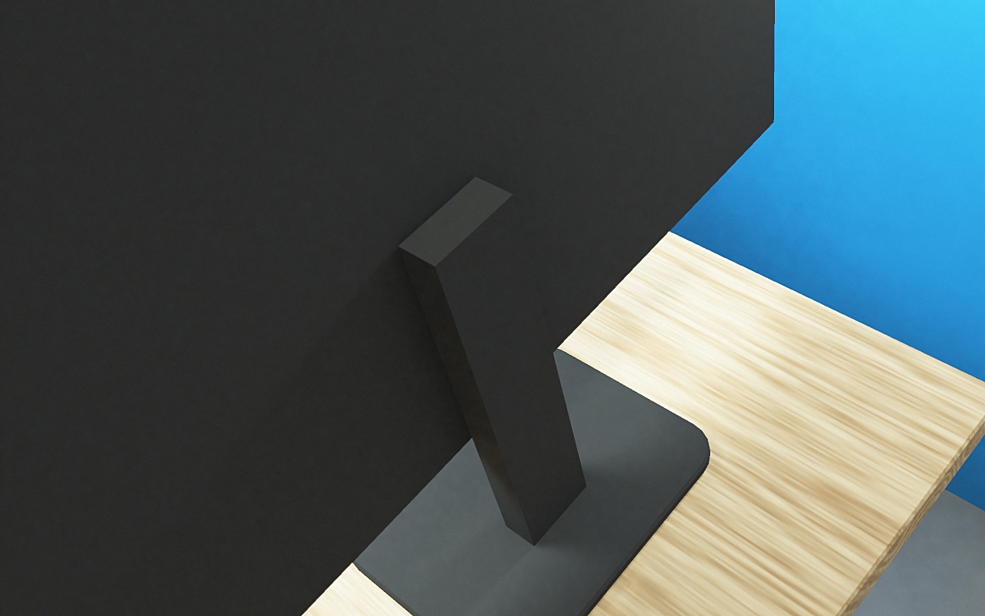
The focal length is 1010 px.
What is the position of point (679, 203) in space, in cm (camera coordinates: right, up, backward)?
(12.4, 6.9, -67.0)

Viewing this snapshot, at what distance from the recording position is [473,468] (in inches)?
27.94

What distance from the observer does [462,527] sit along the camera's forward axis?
681 millimetres

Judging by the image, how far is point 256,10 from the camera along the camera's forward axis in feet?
1.20

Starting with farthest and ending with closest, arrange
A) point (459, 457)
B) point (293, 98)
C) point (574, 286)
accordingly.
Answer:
1. point (459, 457)
2. point (574, 286)
3. point (293, 98)

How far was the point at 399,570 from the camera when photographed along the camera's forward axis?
669 mm

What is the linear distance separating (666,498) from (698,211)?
0.78 m

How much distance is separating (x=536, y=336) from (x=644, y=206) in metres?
0.14

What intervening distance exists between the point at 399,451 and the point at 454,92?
199 mm

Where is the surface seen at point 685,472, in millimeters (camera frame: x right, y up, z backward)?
(129, -110, -674)

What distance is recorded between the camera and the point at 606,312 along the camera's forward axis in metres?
0.79

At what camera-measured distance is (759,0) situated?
2.089ft

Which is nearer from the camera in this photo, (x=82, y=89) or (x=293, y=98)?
(x=82, y=89)

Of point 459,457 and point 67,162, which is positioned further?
point 459,457

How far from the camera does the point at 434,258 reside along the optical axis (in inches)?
18.33

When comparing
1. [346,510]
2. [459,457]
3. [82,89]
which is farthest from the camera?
[459,457]

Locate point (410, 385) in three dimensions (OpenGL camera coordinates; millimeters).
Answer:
(-43, -41, -532)

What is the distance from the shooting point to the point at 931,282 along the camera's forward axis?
1.15 meters

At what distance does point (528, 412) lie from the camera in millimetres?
582

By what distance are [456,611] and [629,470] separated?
0.487 ft

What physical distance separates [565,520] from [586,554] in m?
0.03

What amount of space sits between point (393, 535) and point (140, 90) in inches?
16.33

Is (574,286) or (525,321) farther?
(574,286)
